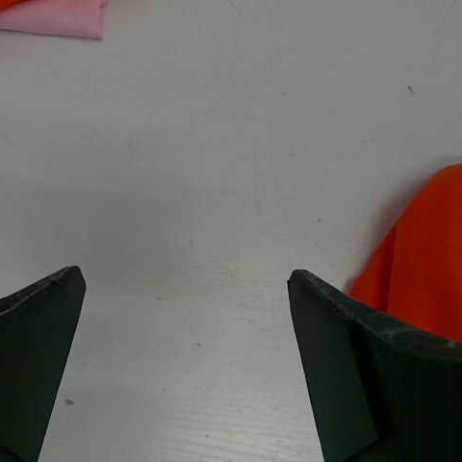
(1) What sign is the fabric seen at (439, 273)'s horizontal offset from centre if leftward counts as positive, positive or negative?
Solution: negative
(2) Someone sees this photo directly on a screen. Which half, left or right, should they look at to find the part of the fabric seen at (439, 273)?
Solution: right
